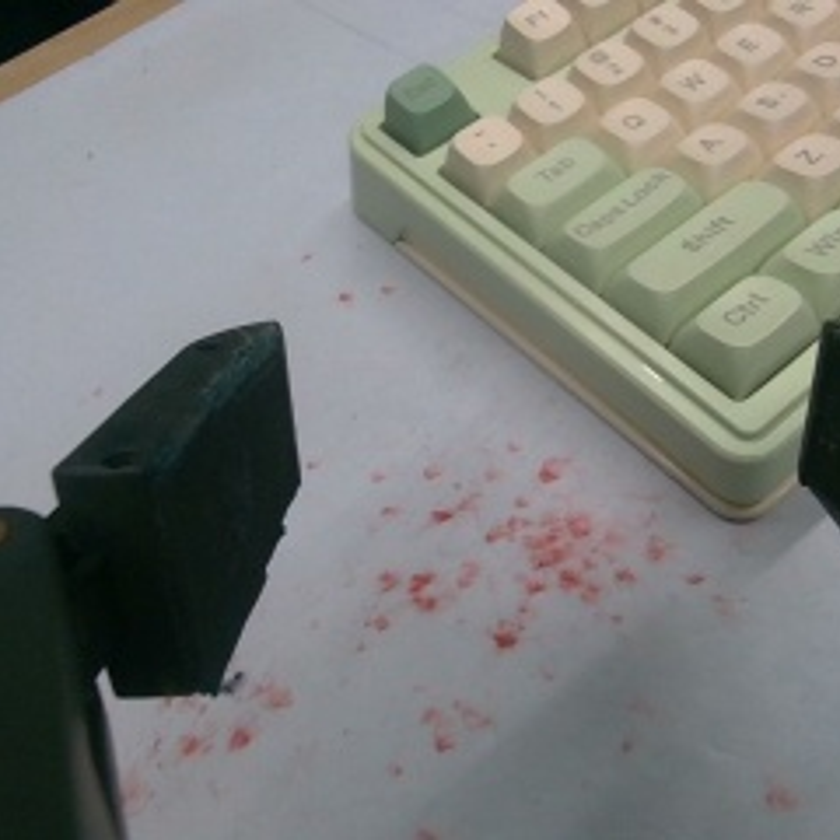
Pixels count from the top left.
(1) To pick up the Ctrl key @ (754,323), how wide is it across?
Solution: Approximately 0.022 meters.
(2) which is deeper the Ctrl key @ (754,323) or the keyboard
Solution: The more distant is the keyboard.
